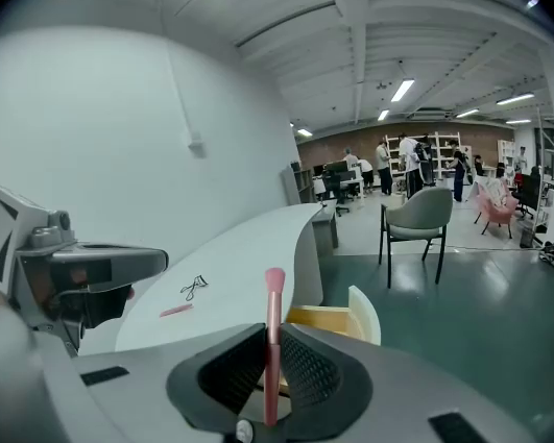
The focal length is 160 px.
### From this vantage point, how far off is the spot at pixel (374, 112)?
167.9 inches

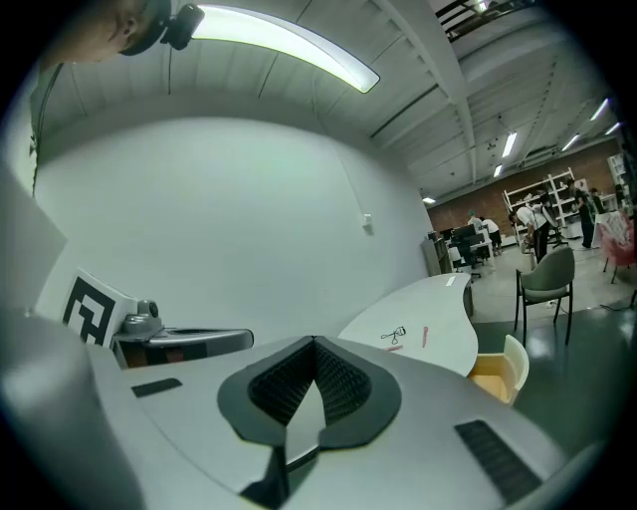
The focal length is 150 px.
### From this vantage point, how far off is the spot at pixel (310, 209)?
33.0 inches

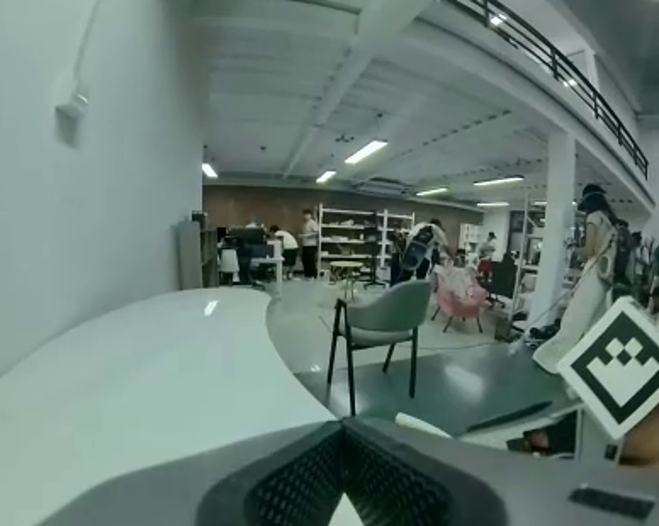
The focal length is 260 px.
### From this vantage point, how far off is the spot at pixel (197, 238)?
59.5 inches

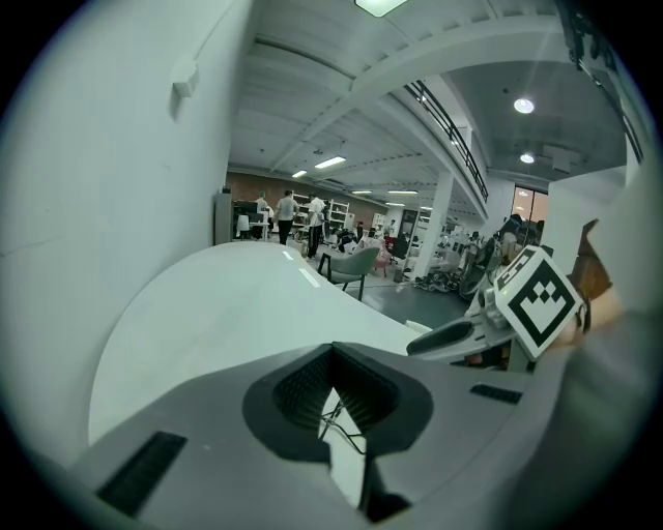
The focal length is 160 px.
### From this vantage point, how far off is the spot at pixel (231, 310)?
11.5 inches

